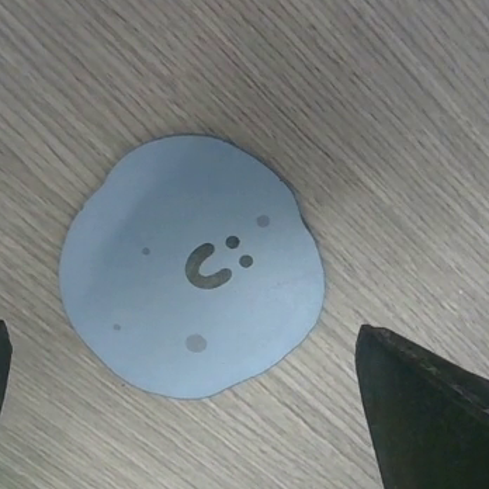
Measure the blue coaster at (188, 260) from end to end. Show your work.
Physical size ≈ 8.0 cm
Edges: (104, 183), (280, 359)
Apparent size = √((280 − 104)² + (359 − 183)²) = 249 px
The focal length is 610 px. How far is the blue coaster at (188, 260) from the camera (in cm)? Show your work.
Distance = focal length × physical size ÷ apparent size = 610 × 8.0 ÷ 249 = 19.6 cm
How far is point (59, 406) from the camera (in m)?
0.219
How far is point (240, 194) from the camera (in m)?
0.180
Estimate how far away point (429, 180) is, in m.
0.176
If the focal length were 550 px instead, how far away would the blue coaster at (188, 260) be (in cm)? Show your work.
Distance = focal length × physical size ÷ apparent size = 550 × 8.0 ÷ 249 = 17.7 cm
